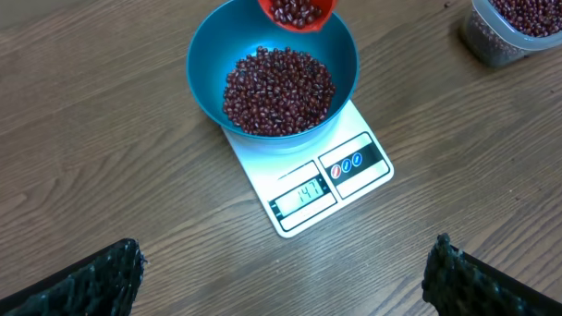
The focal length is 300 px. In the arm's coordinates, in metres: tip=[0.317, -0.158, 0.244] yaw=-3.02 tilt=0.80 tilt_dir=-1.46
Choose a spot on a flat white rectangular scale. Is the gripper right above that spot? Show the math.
Flat white rectangular scale: pixel (306, 191)
Where the gripper would land: (285, 257)
Gap right in the picture ≈ 0.022 m
Gap up in the picture ≈ 0.070 m
Picture right, in the arm's axes = (cos(yaw), sin(yaw)) = (cos(-3.02), sin(-3.02)) = (-0.993, -0.121)
Picture up, in the arm's axes = (-sin(yaw), cos(yaw)) = (0.121, -0.993)
Move = gap right · picture right + gap up · picture up = 0.022 · (-0.993, -0.121) + 0.070 · (0.121, -0.993) = (-0.013, -0.072) m
Goal = tip + move = (0.317, -0.158) + (-0.013, -0.072) = (0.304, -0.230) m
Length of the move = √((-0.013)² + (-0.072)²) = 0.073 m
Lined up (within 0.02 m)? 0.073 ≥ 0.02, so no
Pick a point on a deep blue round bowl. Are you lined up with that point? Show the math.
Deep blue round bowl: pixel (200, 66)
Where the gripper would land: (285, 257)
Gap right in the picture ≈ -0.090 m
Gap up in the picture ≈ 0.183 m
Picture right, in the arm's axes = (cos(yaw), sin(yaw)) = (cos(-3.02), sin(-3.02)) = (-0.993, -0.121)
Picture up, in the arm's axes = (-sin(yaw), cos(yaw)) = (0.121, -0.993)
Move = gap right · picture right + gap up · picture up = -0.090 · (-0.993, -0.121) + 0.183 · (0.121, -0.993) = (0.112, -0.171) m
Goal = tip + move = (0.317, -0.158) + (0.112, -0.171) = (0.429, -0.329) m
Length of the move = √(0.112² + (-0.171)²) = 0.204 m
Lined up (within 0.02 m)? 0.204 ≥ 0.02, so no
